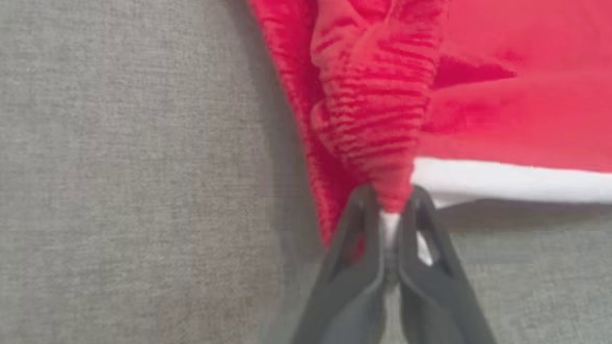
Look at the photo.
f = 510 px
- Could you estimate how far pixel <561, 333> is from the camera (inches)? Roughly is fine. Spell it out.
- seven inches
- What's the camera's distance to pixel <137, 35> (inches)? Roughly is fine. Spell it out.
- six inches
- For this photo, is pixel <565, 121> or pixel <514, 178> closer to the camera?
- pixel <514, 178>
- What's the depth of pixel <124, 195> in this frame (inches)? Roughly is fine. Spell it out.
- six inches
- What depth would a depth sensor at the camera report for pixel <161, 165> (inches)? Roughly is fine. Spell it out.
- six inches
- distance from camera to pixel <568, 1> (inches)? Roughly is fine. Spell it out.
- eight inches
